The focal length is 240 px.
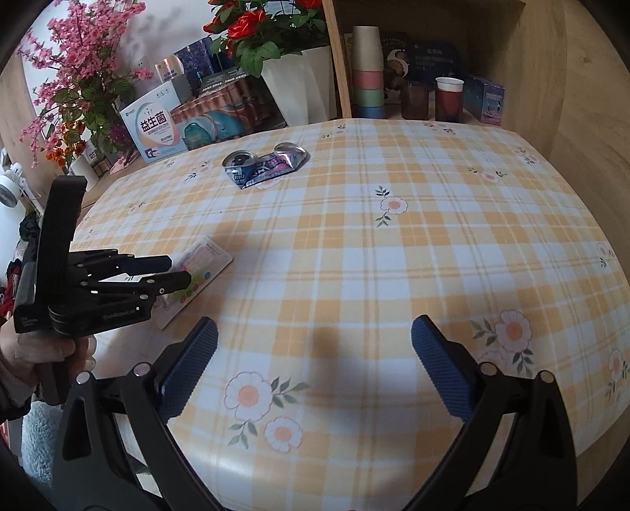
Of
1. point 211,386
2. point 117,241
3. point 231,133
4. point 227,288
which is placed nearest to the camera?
point 211,386

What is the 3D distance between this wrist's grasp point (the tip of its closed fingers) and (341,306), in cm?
6.3

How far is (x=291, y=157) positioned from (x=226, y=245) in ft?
0.53

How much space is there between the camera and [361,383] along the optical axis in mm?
146

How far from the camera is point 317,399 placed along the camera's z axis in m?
0.14

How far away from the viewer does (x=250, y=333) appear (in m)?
0.18

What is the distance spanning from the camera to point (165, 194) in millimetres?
385

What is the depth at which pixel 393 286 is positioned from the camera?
7.54 inches

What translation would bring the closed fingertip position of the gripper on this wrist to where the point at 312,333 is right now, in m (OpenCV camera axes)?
(-0.004, 0.026, 0.049)

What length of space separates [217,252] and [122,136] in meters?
1.03

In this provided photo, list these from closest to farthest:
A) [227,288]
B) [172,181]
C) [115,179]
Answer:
[227,288] → [172,181] → [115,179]

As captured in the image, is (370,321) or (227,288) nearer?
(370,321)

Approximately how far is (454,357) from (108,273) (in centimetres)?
27.5

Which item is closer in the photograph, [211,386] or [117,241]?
[211,386]

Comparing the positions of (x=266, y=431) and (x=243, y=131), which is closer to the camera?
(x=266, y=431)

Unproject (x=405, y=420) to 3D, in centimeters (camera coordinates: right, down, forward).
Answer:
(5.9, 11.0, 12.3)

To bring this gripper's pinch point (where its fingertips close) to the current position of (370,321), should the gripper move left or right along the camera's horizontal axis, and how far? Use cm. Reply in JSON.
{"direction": "right", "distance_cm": 4.0}

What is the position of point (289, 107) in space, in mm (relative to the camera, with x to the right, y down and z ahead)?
(-57, -321, 467)

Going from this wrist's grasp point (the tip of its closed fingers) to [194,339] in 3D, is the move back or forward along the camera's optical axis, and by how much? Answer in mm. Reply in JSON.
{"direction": "back", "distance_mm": 44}

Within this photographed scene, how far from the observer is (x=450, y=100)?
39.4cm

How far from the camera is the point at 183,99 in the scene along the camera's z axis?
0.52 meters

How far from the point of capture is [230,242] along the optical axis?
0.26 meters

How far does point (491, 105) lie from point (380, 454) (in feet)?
2.30

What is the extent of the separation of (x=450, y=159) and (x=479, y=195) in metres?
0.09

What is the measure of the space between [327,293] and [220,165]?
33.8 centimetres

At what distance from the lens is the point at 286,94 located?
1.440ft

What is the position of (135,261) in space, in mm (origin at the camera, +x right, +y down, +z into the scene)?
(-183, 9, 198)
